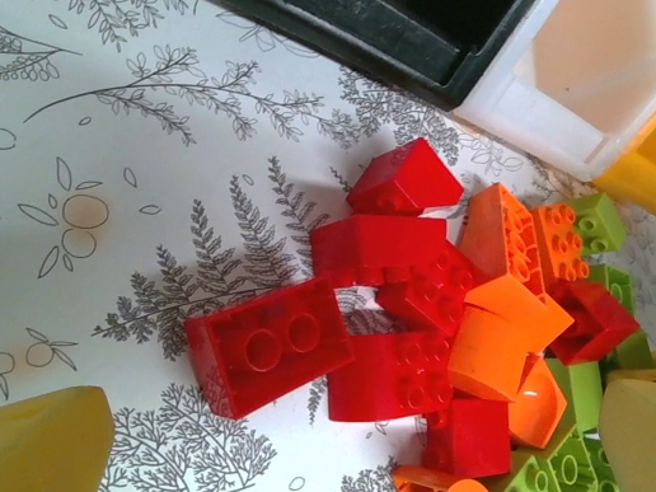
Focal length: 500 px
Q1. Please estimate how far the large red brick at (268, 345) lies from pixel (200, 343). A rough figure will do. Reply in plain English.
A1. Close to 2 cm.

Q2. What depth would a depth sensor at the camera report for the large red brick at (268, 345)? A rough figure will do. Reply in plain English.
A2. Around 16 cm.

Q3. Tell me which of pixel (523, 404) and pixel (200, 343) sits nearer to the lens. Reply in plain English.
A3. pixel (200, 343)

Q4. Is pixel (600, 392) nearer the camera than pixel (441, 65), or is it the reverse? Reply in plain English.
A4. Pixel (441, 65).

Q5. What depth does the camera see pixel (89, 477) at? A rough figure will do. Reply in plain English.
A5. I'd estimate 9 cm.

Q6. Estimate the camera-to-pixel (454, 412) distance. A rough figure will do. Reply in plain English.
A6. It's 21 cm away.

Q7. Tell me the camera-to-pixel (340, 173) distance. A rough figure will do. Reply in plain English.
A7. 22 cm from the camera.

